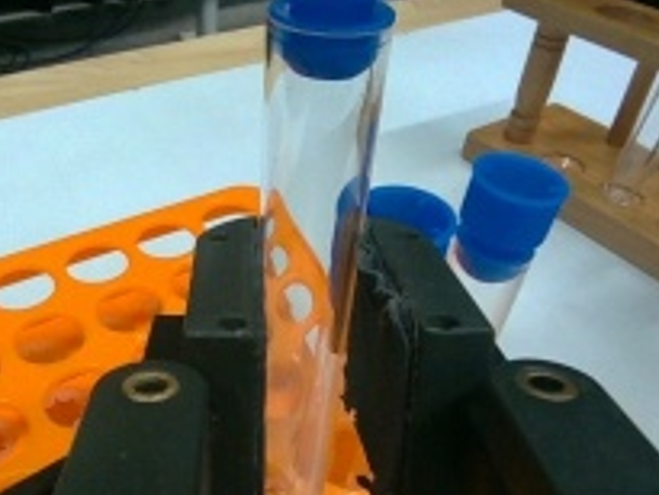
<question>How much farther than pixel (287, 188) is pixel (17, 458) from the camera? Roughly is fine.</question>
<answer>7 cm</answer>
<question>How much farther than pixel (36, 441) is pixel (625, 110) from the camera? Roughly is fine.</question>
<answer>20 cm</answer>
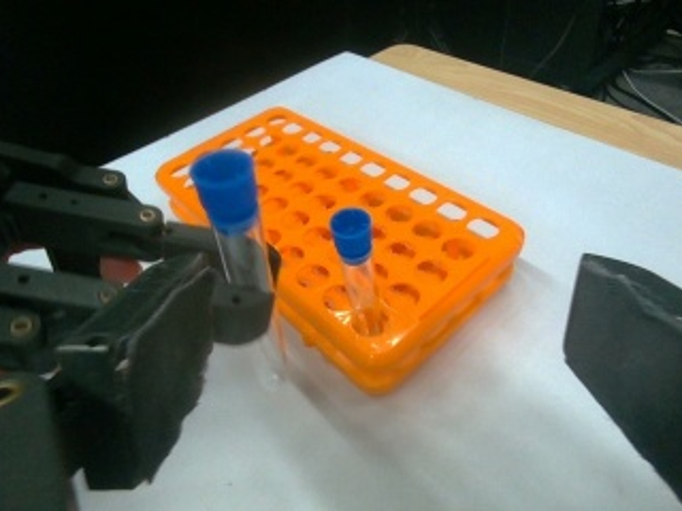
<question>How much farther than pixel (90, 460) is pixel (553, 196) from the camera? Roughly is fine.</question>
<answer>28 cm</answer>
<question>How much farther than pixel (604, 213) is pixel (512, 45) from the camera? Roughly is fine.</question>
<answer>110 cm</answer>
